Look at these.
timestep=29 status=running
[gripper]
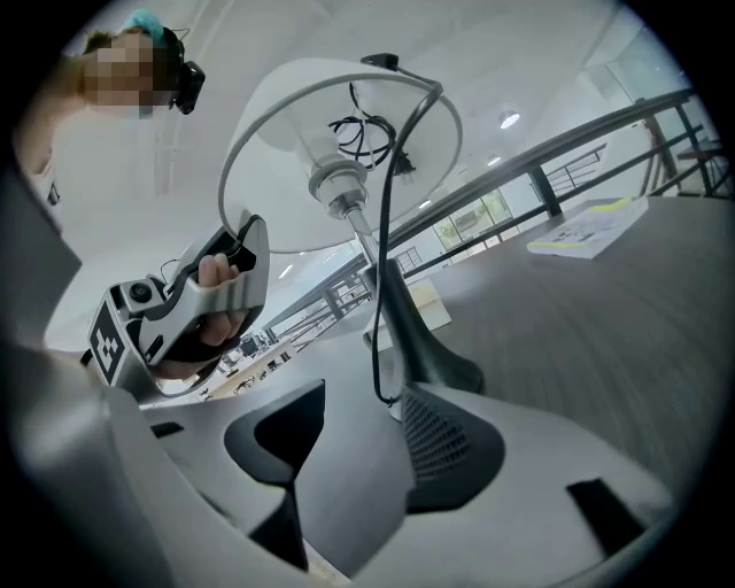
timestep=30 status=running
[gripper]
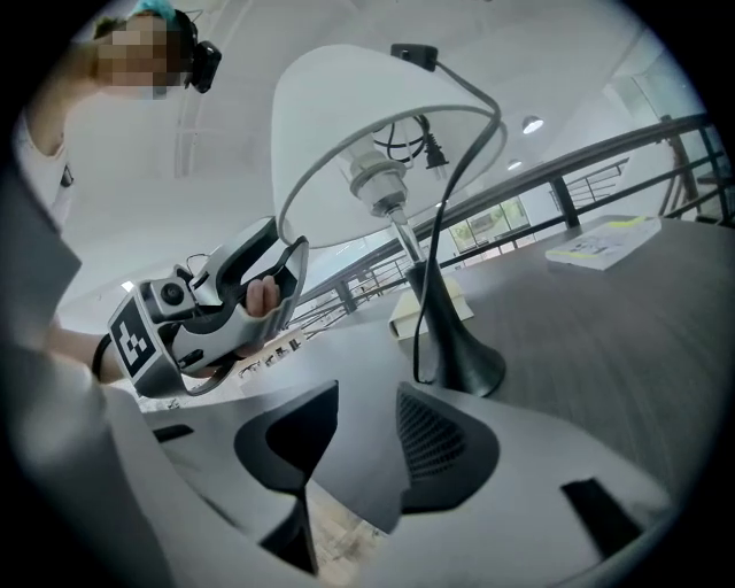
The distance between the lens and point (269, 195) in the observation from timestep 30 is 297.8 cm.
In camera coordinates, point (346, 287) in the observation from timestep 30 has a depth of 136.6 cm.
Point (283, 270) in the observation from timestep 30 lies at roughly 13.9 cm from the camera.
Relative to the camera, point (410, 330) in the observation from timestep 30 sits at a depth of 32.8 cm.
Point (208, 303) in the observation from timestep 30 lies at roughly 12.7 cm from the camera.
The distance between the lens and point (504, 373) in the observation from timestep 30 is 14.4 cm.
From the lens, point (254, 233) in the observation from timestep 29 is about 12.3 cm away.
